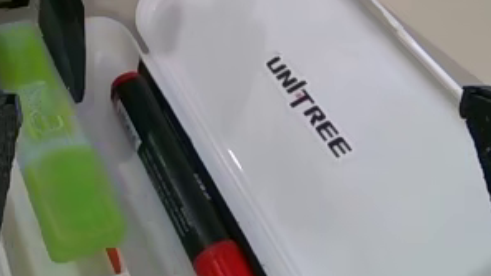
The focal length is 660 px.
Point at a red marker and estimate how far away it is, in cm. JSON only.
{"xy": [220, 265], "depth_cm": 23.6}
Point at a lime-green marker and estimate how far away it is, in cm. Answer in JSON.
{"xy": [65, 177], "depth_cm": 23.8}
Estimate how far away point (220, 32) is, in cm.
29.9
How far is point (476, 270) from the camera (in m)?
0.204
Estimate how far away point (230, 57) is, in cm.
29.2
